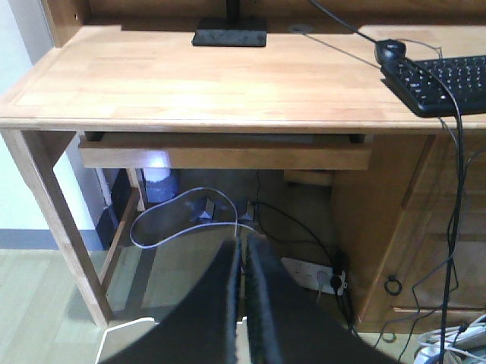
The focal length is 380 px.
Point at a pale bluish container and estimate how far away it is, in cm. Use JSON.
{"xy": [158, 177], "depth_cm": 148.9}
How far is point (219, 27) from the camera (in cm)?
94.2
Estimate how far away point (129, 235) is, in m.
1.390
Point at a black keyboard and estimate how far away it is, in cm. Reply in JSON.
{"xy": [448, 79], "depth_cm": 67.5}
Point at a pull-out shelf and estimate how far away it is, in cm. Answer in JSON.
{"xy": [224, 150], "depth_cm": 67.6}
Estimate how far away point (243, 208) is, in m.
1.496
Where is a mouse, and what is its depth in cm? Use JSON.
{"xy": [389, 51], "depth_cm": 77.6}
